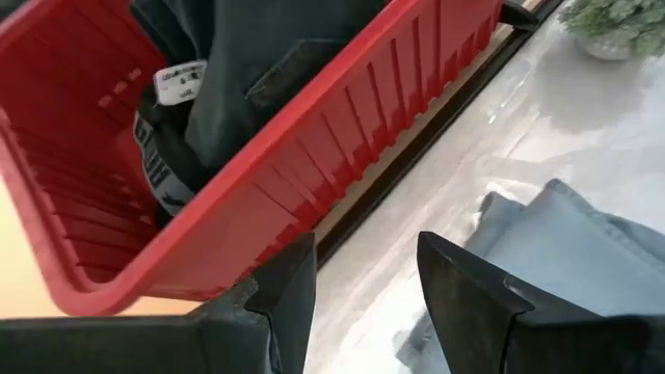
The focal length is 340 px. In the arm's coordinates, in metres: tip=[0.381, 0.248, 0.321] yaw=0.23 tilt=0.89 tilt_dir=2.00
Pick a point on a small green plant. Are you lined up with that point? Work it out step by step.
Small green plant: pixel (621, 20)
Where the gripper would land if lowered vertically: (413, 340)
Offset right in the picture ~ 0.259 m
Offset up in the picture ~ 0.293 m
Picture right, in the arm's axes = (cos(yaw), sin(yaw)) = (cos(0.23), sin(0.23)) = (0.974, 0.228)
Picture up, in the arm's axes = (-sin(yaw), cos(yaw)) = (-0.228, 0.974)
Move = offset right * picture right + offset up * picture up = 0.259 * (0.974, 0.228) + 0.293 * (-0.228, 0.974) = (0.185, 0.344) m
New position = tip + move = (0.381, 0.248) + (0.185, 0.344) = (0.566, 0.592) m
Distance to move = sqrt(0.185**2 + 0.344**2) = 0.391 m
Lined up (within 0.02 m)? 0.391 >= 0.02, so no
